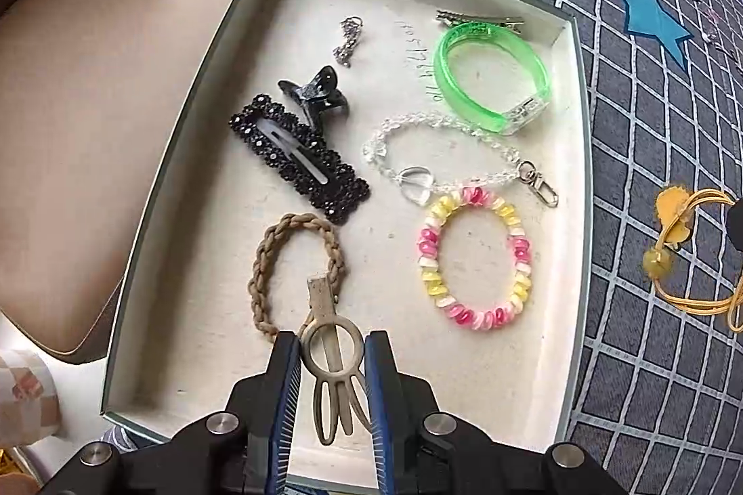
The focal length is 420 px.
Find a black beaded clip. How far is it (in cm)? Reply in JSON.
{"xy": [273, 133], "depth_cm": 21.3}
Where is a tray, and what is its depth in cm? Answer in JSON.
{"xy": [183, 340], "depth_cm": 19.4}
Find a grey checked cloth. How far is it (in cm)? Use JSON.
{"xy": [672, 407], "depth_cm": 19.9}
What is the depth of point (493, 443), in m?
0.072
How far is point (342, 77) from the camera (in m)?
0.229
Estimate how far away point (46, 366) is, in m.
0.701
